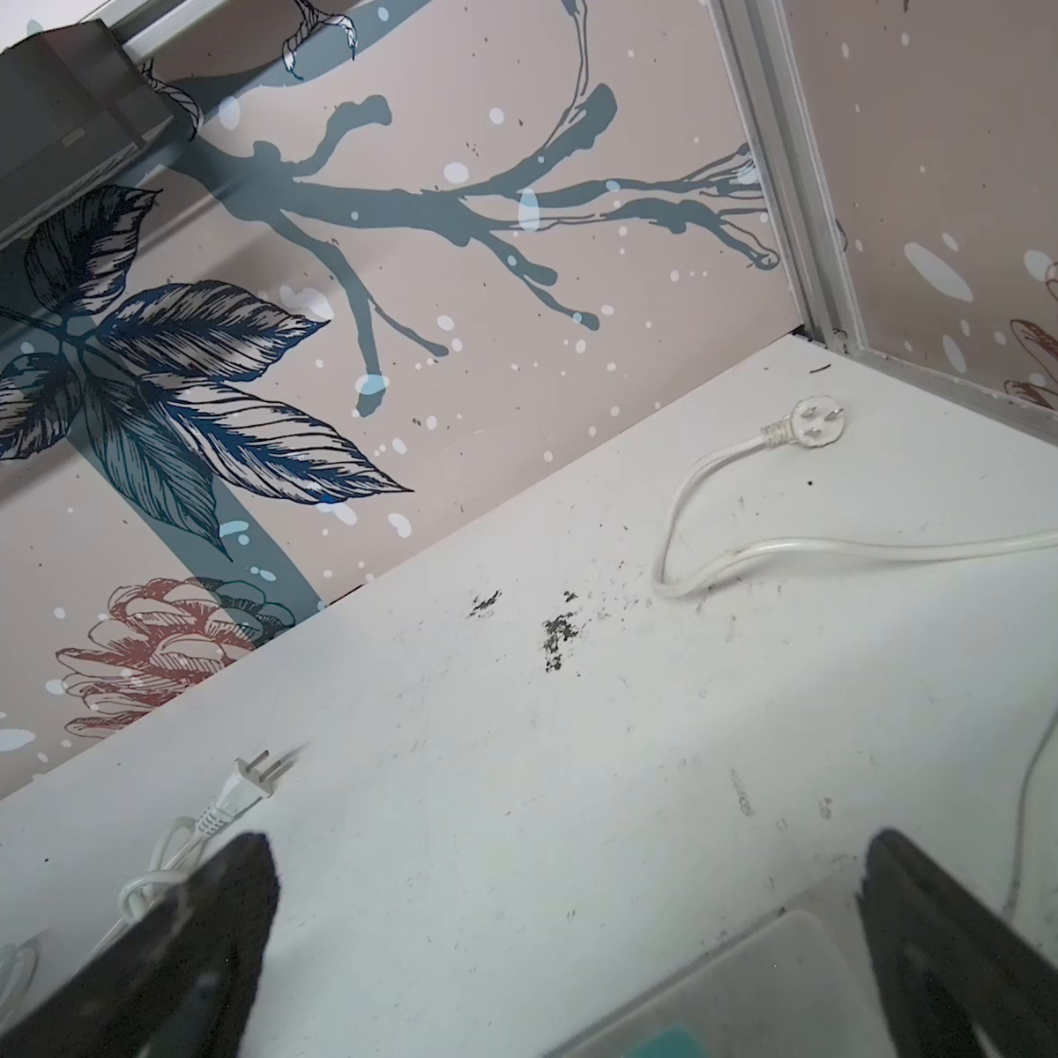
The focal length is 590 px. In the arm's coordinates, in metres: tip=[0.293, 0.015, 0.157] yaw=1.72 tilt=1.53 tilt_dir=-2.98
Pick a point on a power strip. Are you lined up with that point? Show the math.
Power strip: at (759, 990)
Going straight down, the gripper lands: below the picture
Error right in the picture ≈ -0.003 m
Error up in the picture ≈ 0.041 m
Picture right, in the arm's axes = (cos(yaw), sin(yaw)) = (cos(1.72), sin(1.72)) = (-0.149, 0.989)
Picture up, in the arm's axes = (-sin(yaw), cos(yaw)) = (-0.989, -0.149)
Move = error right × picture right + error up × picture up = -0.003 × (-0.149, 0.989) + 0.041 × (-0.989, -0.149) = (-0.040, -0.009) m
Target = tip + move = (0.293, 0.015) + (-0.040, -0.009) = (0.253, 0.006) m
Length of the move = √((-0.040)² + (-0.009)²) = 0.041 m
Lined up (within 0.02 m)? 0.041 ≥ 0.02, so no
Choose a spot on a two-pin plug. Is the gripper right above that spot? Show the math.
Two-pin plug: at (252, 778)
Going straight down, the gripper lands: below the picture
Error right in the picture ≈ -0.299 m
Error up in the picture ≈ 0.214 m
Picture right, in the arm's axes = (cos(yaw), sin(yaw)) = (cos(1.72), sin(1.72)) = (-0.149, 0.989)
Picture up, in the arm's axes = (-sin(yaw), cos(yaw)) = (-0.989, -0.149)
Move = error right × picture right + error up × picture up = -0.299 × (-0.149, 0.989) + 0.214 × (-0.989, -0.149) = (-0.167, -0.328) m
Target = tip + move = (0.293, 0.015) + (-0.167, -0.328) = (0.126, -0.313) m
Length of the move = √((-0.167)² + (-0.328)²) = 0.368 m
Lined up (within 0.02 m)? 0.368 ≥ 0.02, so no
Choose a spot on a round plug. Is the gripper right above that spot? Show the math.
Round plug: at (815, 424)
Going straight down, the gripper lands: below the picture
Error right in the picture ≈ 0.126 m
Error up in the picture ≈ 0.311 m
Picture right, in the arm's axes = (cos(yaw), sin(yaw)) = (cos(1.72), sin(1.72)) = (-0.149, 0.989)
Picture up, in the arm's axes = (-sin(yaw), cos(yaw)) = (-0.989, -0.149)
Move = error right × picture right + error up × picture up = 0.126 × (-0.149, 0.989) + 0.311 × (-0.989, -0.149) = (-0.326, 0.078) m
Target = tip + move = (0.293, 0.015) + (-0.326, 0.078) = (-0.033, 0.093) m
Length of the move = √((-0.326)² + 0.078²) = 0.335 m
Lined up (within 0.02 m)? 0.335 ≥ 0.02, so no
